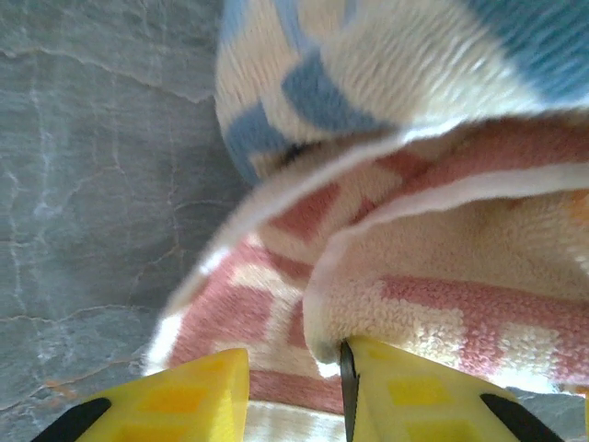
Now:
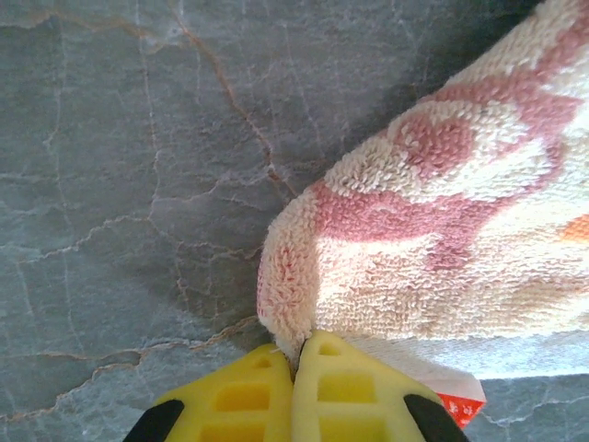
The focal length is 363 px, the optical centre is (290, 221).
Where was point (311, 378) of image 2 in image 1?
on the gripper
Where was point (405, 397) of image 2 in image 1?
on the gripper
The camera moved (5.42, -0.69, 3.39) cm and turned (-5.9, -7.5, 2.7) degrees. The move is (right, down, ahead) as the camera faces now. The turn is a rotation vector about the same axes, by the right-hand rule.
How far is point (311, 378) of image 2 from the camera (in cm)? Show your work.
In image 1: it moves with the camera, so can't triangulate
Depth by eye ≈ 7.0 cm
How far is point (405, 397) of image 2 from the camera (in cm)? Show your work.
In image 1: it moves with the camera, so can't triangulate
Depth by eye ≈ 6.3 cm
